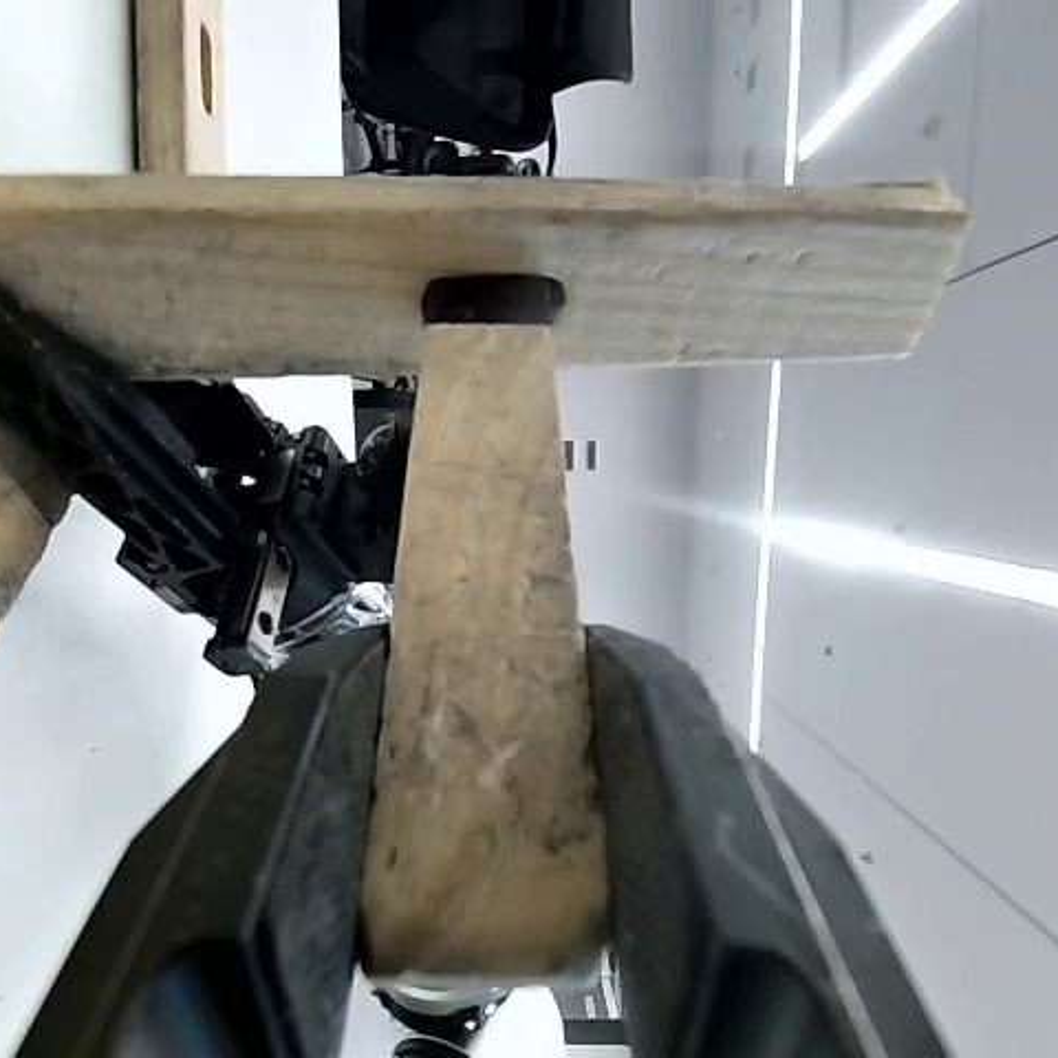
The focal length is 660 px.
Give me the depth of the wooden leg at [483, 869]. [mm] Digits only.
76
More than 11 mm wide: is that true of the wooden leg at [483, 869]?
Yes
